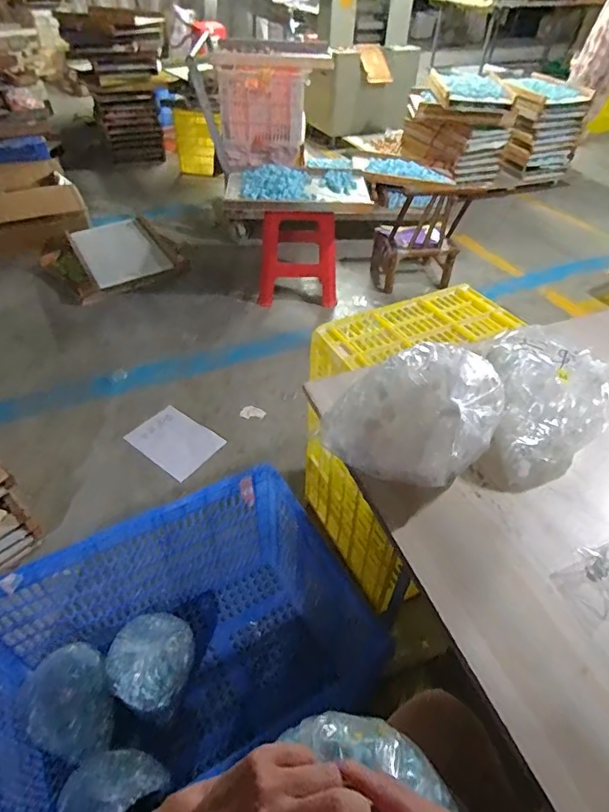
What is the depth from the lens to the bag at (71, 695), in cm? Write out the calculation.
Edges: (69, 643), (69, 764)
Real size across the line of sight ≈ 24.4 cm
Size in the image = 764 - 643 = 121 px
Focal length ≈ 480 px
Depth = focal length × real size / size in the image = 480 × 24.4 / 121 = 96.8 cm
